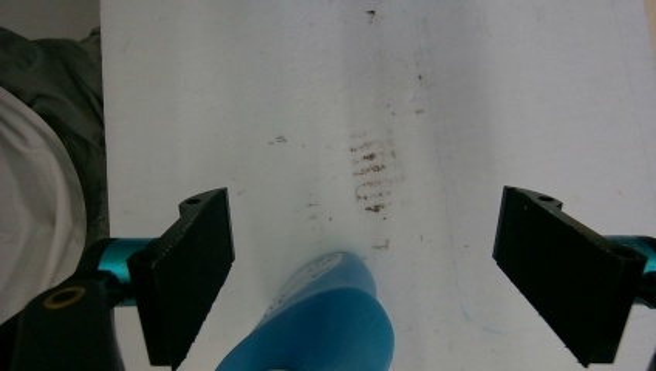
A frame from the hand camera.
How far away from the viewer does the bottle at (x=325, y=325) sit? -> approx. 5.2 inches
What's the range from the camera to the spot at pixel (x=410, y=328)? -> approx. 11.1 inches
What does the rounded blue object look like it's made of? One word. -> Plastic
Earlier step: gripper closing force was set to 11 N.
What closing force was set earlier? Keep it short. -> 11 N
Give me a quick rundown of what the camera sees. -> Two black gripper jaws are open over a white surface with dark smudges and scuff marks on it. A smooth blue object pokes in from the bottom edge between the jaws. Some dark and pale fabric-like material shows at the left edge.
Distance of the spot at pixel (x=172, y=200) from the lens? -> approx. 11.8 inches
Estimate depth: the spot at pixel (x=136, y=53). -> approx. 12.4 inches
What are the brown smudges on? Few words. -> On the white surface
